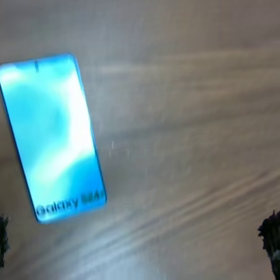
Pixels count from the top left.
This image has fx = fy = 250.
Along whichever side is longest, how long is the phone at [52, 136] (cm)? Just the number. 15.7
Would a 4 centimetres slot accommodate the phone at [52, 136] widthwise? No.
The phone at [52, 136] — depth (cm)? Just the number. 24.7
